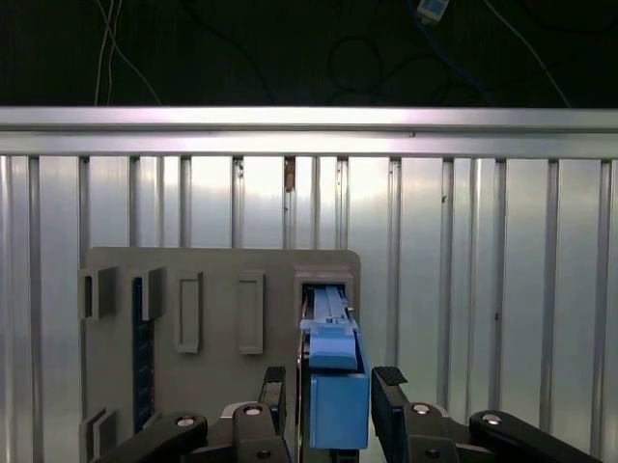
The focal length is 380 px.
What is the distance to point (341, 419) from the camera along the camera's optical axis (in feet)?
0.44

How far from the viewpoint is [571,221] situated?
0.29m

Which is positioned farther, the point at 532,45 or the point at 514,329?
the point at 532,45

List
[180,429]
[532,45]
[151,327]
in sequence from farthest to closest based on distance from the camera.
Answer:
[532,45]
[151,327]
[180,429]

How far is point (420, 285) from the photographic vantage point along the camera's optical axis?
0.960 ft

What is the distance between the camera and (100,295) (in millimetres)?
268

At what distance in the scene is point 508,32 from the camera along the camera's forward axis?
3.541 feet

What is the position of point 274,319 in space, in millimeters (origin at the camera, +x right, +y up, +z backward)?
(-24, -62, -285)

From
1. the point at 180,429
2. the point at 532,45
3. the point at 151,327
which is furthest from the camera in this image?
the point at 532,45

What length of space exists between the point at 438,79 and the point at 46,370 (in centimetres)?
112.9

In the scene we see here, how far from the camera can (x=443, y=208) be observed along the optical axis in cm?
29.4

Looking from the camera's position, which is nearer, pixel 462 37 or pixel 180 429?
pixel 180 429

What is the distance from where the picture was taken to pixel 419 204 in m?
0.29

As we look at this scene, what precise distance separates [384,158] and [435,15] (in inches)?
40.12

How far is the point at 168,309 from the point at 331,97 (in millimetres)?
949

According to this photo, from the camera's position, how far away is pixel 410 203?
29.1cm

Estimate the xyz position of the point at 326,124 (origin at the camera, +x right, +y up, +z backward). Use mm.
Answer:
(15, 83, -288)

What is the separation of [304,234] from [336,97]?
0.91 metres

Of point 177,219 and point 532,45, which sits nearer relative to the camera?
point 177,219

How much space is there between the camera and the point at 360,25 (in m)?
1.09

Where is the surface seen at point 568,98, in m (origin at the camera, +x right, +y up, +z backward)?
(0.752, 0.394, -1.089)

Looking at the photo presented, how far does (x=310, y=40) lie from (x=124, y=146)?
95.2cm

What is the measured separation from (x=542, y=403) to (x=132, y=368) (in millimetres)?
307
